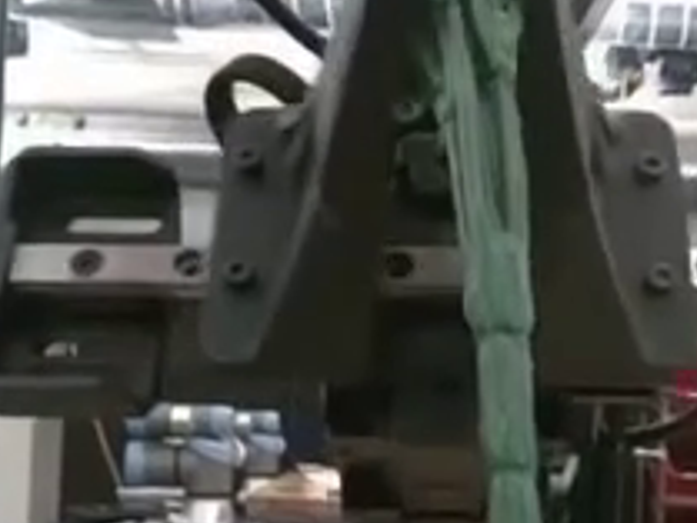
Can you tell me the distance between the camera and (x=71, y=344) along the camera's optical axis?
0.727 ft

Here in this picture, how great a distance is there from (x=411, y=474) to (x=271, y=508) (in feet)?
8.019

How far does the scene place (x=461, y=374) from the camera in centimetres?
21.0

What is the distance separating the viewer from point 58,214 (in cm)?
23.9

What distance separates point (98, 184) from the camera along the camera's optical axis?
235 mm

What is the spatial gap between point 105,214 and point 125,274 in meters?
0.029

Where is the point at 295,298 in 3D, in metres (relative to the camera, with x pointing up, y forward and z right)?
(-0.006, 0.181, -0.009)

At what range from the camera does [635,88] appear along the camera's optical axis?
4.526m

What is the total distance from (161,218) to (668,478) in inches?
141.90

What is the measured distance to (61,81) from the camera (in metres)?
4.598

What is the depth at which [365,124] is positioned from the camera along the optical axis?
15.7 centimetres

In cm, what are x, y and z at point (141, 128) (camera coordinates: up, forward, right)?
(54.2, 466.4, -85.6)

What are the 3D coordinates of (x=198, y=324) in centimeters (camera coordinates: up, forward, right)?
(-1.3, 21.4, -2.9)

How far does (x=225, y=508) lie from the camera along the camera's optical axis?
8.726 feet

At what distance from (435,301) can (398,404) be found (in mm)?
22

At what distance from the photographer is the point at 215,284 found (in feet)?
0.659
